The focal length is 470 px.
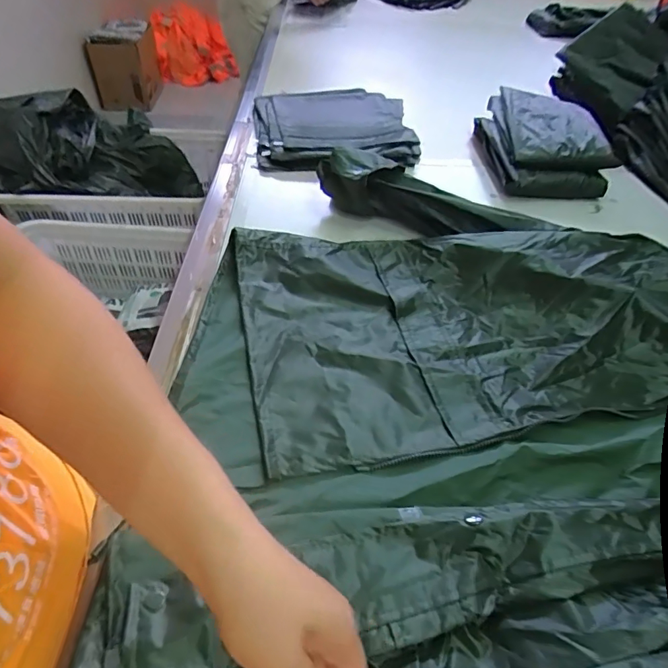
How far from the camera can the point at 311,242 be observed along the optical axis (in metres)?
0.675

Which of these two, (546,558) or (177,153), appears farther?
(177,153)

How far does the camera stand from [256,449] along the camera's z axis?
18.17 inches

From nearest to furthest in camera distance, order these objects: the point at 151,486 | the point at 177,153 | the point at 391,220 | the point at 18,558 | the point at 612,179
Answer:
the point at 151,486 → the point at 18,558 → the point at 391,220 → the point at 612,179 → the point at 177,153

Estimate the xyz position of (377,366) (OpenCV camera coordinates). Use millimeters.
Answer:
(49, 37, 533)

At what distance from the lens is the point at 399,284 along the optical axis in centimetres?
64.2

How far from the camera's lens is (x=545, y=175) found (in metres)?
0.829

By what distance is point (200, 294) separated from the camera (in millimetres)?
617

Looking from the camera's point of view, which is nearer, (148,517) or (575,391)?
(148,517)

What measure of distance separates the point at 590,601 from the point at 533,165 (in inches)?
28.46

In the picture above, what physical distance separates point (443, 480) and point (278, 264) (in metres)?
0.357

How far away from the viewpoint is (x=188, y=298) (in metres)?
0.607

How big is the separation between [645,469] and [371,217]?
1.635 feet

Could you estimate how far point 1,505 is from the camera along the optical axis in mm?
282

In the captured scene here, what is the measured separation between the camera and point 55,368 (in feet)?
0.791

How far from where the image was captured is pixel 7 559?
26.7cm

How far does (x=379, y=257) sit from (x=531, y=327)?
22.7 centimetres

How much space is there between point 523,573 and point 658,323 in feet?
1.188

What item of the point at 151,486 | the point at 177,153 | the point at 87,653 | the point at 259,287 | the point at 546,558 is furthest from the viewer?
the point at 177,153

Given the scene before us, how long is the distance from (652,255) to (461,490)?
0.450 metres

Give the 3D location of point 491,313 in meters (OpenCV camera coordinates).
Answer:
(0.203, -0.027, 0.600)

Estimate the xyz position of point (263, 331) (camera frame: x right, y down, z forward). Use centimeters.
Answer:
(-8.5, -0.3, 55.6)

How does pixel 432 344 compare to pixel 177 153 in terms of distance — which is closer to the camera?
pixel 432 344
